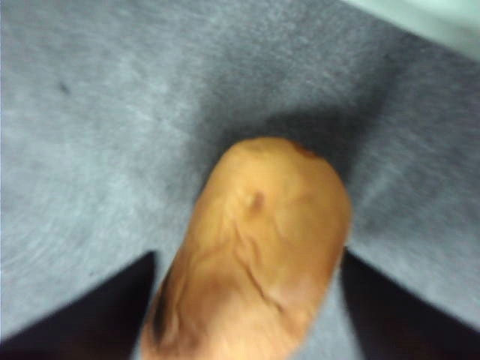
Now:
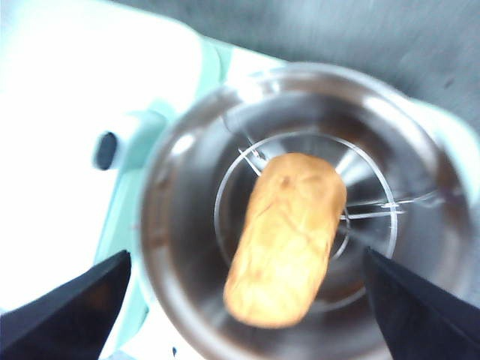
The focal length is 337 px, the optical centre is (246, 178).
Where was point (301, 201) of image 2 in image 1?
moved
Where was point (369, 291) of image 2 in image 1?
on the gripper
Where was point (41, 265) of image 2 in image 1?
out of view
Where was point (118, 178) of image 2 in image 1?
out of view
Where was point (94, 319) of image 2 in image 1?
on the gripper
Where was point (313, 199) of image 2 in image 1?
moved
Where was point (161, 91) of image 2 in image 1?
out of view
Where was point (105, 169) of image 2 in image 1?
out of view
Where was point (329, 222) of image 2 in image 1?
moved
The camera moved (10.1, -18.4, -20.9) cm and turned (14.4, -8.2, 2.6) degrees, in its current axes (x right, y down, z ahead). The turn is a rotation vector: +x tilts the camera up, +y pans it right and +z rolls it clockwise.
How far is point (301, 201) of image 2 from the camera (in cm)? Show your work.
In image 1: it moved, so can't triangulate
Depth ≈ 16.7 cm
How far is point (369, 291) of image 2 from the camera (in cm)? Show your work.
In image 1: it moves with the camera, so can't triangulate
Depth ≈ 11.5 cm
